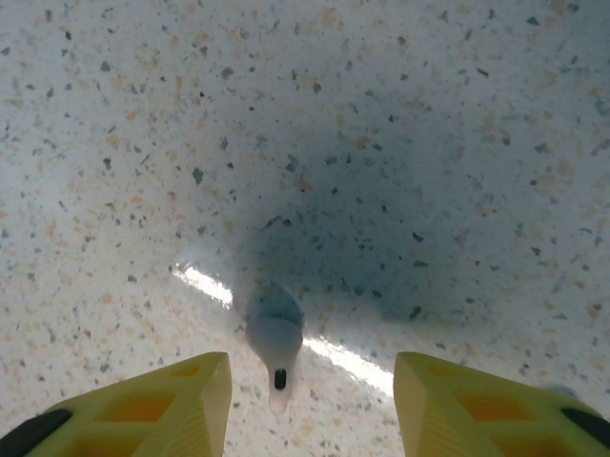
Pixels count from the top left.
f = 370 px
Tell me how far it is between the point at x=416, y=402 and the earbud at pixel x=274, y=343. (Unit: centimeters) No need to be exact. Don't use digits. four centimetres
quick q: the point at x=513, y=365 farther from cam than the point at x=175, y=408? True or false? true
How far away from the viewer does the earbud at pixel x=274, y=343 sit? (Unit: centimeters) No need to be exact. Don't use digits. eleven centimetres
